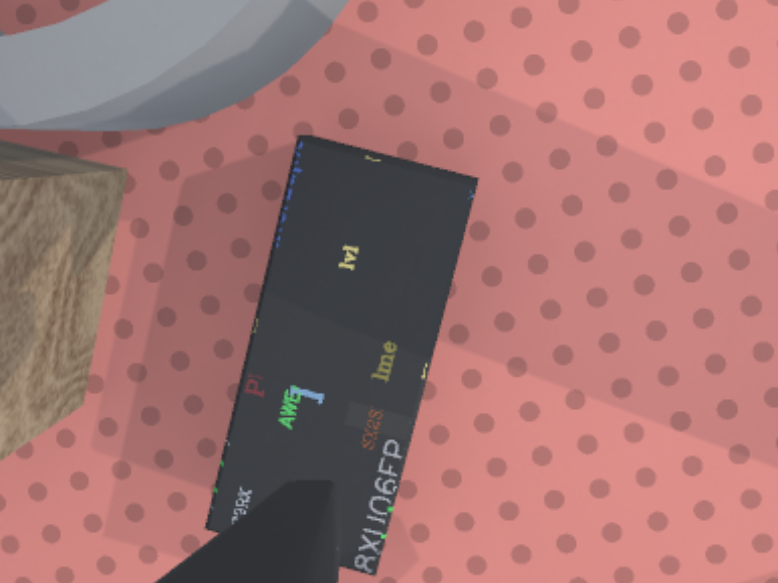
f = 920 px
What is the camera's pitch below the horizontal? 79 degrees.
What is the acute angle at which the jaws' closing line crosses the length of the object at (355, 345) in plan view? 74 degrees.
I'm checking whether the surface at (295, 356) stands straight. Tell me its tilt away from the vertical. 90 degrees.
